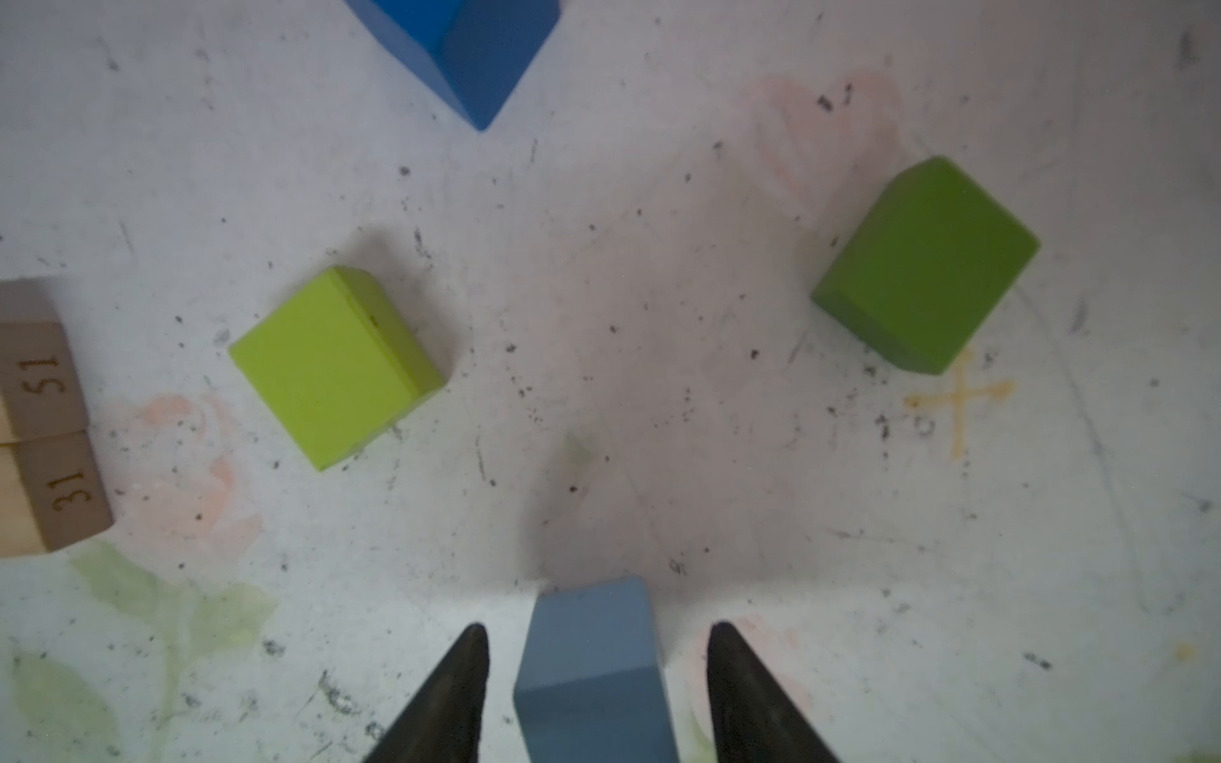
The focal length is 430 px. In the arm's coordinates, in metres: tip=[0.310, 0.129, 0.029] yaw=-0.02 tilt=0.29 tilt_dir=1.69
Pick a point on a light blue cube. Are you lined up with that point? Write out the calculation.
Light blue cube: at (591, 687)
Where the gripper would land: (593, 650)
Offset right in the picture ≈ 0.000 m
Offset up in the picture ≈ -0.001 m
Picture right, in the arm's axes = (cos(yaw), sin(yaw)) = (cos(-0.02), sin(-0.02)) = (1.000, -0.020)
Picture up, in the arm's axes = (-sin(yaw), cos(yaw)) = (0.020, 1.000)
Move = offset right × picture right + offset up × picture up = 0.000 × (1.000, -0.020) + (-0.001) × (0.020, 1.000) = (0.000, -0.001) m
Goal = tip + move = (0.310, 0.129) + (0.000, -0.001) = (0.310, 0.128) m
Length of the move = √(0.000² + (-0.001)²) = 0.001 m
Lined up (within 0.02 m)? 0.001 < 0.02, so yes
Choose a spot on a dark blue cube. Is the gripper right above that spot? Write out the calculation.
Dark blue cube: at (468, 46)
Where the gripper would land: (593, 650)
Offset right in the picture ≈ -0.021 m
Offset up in the picture ≈ 0.110 m
Picture right, in the arm's axes = (cos(yaw), sin(yaw)) = (cos(-0.02), sin(-0.02)) = (1.000, -0.020)
Picture up, in the arm's axes = (-sin(yaw), cos(yaw)) = (0.020, 1.000)
Move = offset right × picture right + offset up × picture up = -0.021 × (1.000, -0.020) + 0.110 × (0.020, 1.000) = (-0.019, 0.110) m
Goal = tip + move = (0.310, 0.129) + (-0.019, 0.110) = (0.291, 0.239) m
Length of the move = √((-0.019)² + 0.110²) = 0.112 m
Lined up (within 0.02 m)? 0.112 ≥ 0.02, so no
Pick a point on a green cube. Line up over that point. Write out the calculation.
Green cube: at (337, 367)
Where the gripper would land: (593, 650)
Offset right in the picture ≈ -0.053 m
Offset up in the picture ≈ 0.058 m
Picture right, in the arm's axes = (cos(yaw), sin(yaw)) = (cos(-0.02), sin(-0.02)) = (1.000, -0.020)
Picture up, in the arm's axes = (-sin(yaw), cos(yaw)) = (0.020, 1.000)
Move = offset right × picture right + offset up × picture up = -0.053 × (1.000, -0.020) + 0.058 × (0.020, 1.000) = (-0.052, 0.059) m
Goal = tip + move = (0.310, 0.129) + (-0.052, 0.059) = (0.258, 0.188) m
Length of the move = √((-0.052)² + 0.059²) = 0.079 m
Already lined up (within 0.02 m)? 0.079 ≥ 0.02, so no
